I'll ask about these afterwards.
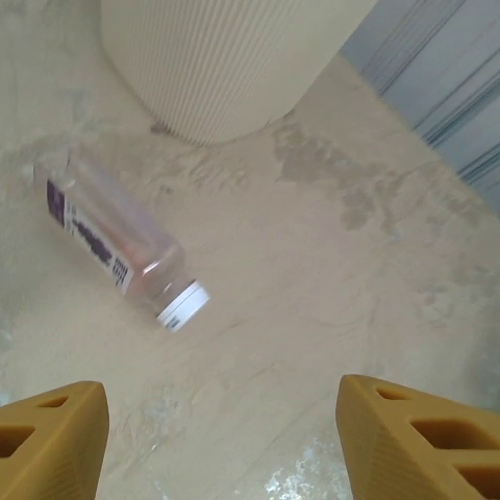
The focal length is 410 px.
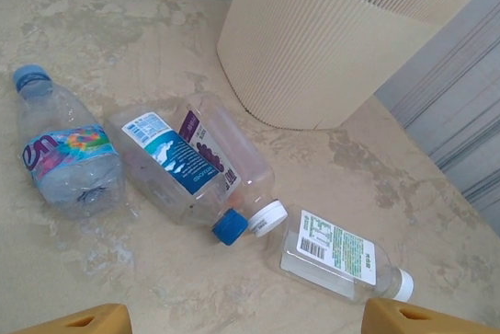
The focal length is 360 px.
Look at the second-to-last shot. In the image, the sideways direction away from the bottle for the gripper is right.
